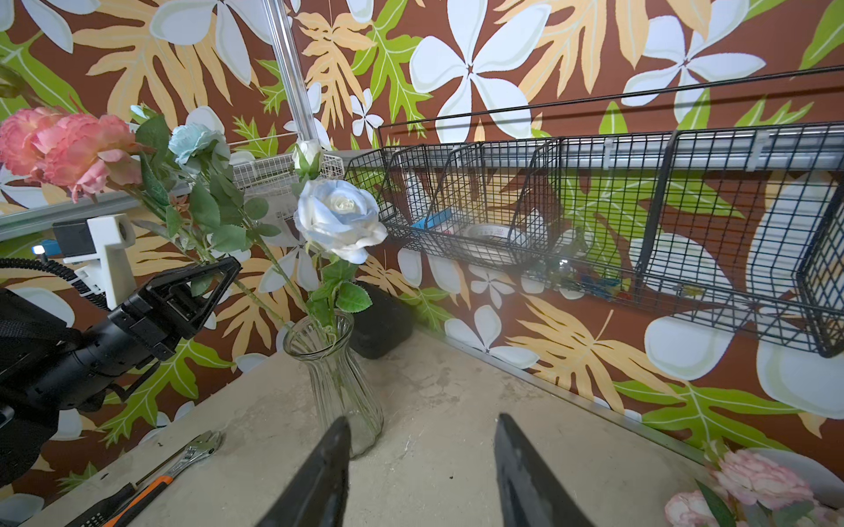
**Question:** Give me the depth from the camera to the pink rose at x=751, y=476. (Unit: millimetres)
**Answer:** Close to 301 mm.

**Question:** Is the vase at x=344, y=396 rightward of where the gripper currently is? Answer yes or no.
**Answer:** No.

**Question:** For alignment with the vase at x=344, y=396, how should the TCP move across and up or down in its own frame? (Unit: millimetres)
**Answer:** To center the vase at x=344, y=396 on the tool axis, the gripper moves 113 mm left and 266 mm down.

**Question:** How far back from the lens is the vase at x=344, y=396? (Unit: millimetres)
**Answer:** The camera is 430 mm from the vase at x=344, y=396.

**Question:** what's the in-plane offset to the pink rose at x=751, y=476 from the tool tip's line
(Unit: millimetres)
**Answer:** Approximately 337 mm right and 229 mm down.

